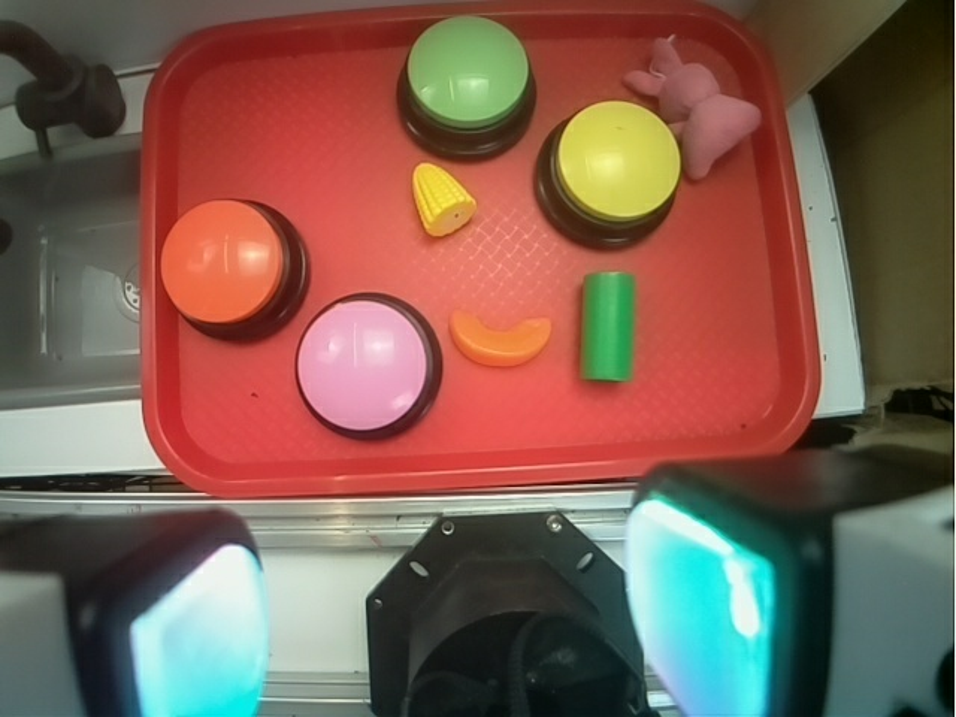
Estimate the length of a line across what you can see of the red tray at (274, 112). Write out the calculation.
Actual size ≈ 41.1 cm
Opposite edges: (142, 266), (802, 226)
Size in the image = √((802 − 142)² + (266 − 226)²) = 661 px
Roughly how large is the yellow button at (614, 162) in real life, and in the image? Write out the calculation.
Actual size ≈ 6.9 cm
Opposite edges: (557, 162), (678, 162)
Size in the image = 678 − 557 = 121 px
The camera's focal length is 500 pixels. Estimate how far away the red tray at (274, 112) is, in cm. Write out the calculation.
Depth = focal length × actual size / size in the image = 500 × 41.1 / 661 = 31.1 cm
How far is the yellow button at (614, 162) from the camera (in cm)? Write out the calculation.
Depth = focal length × actual size / size in the image = 500 × 6.9 / 121 = 28.5 cm
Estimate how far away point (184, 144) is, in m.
0.31
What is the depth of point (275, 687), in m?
0.28
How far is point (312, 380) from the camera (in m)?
0.27
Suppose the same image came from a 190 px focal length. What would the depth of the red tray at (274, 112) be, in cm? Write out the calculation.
Depth = focal length × actual size / size in the image = 190 × 41.1 / 661 = 11.8 cm
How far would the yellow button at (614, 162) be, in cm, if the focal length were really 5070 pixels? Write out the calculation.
Depth = focal length × actual size / size in the image = 5070 × 6.9 / 121 = 289.1 cm
